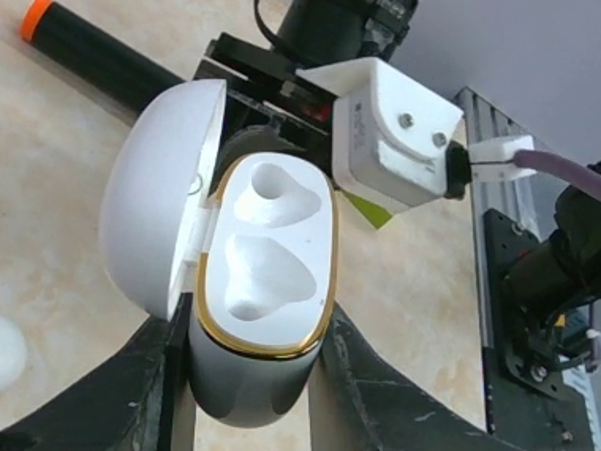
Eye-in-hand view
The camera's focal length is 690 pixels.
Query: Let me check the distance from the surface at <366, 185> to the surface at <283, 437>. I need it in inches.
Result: 7.9
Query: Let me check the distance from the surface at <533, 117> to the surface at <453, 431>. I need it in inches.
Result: 34.0
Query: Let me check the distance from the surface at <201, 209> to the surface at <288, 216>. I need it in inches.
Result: 0.6
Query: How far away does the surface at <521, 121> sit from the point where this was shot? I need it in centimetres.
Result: 88.9
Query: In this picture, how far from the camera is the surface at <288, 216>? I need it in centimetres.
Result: 12.0
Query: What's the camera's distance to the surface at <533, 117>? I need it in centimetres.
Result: 88.4
